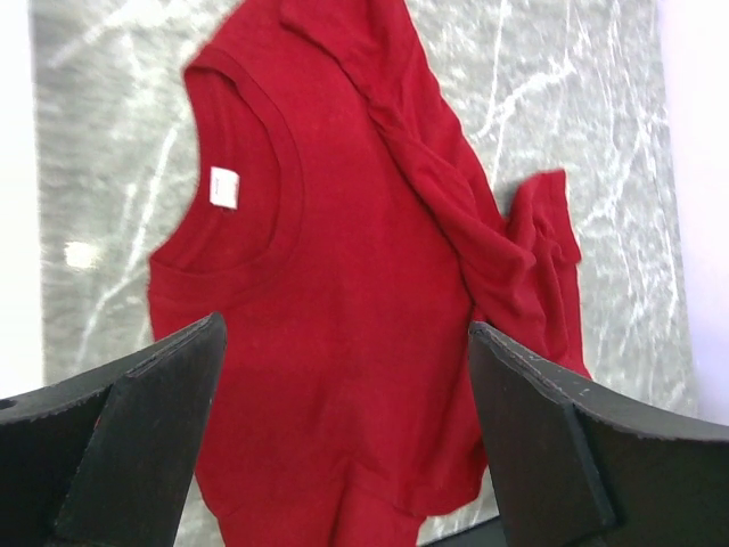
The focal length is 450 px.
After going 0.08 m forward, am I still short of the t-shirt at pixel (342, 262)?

yes

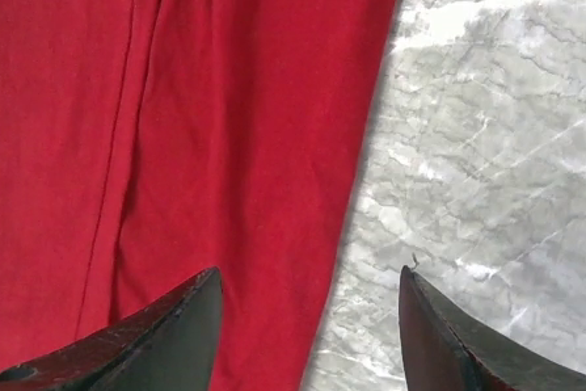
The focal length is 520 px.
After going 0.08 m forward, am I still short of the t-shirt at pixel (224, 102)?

yes

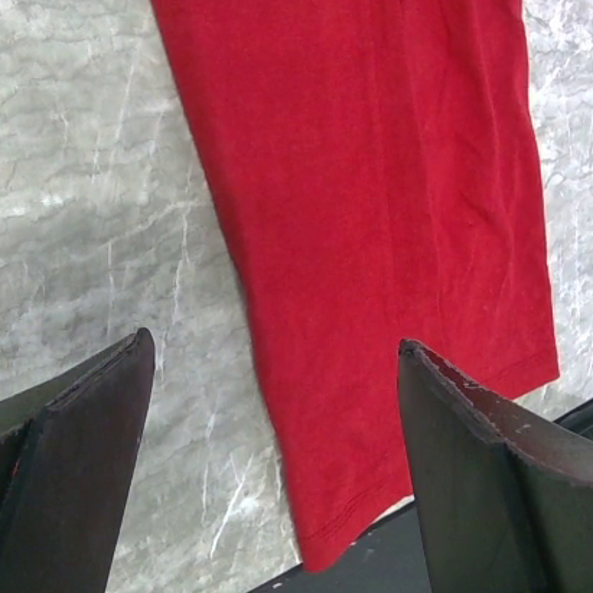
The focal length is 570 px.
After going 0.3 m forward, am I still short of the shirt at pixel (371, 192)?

no

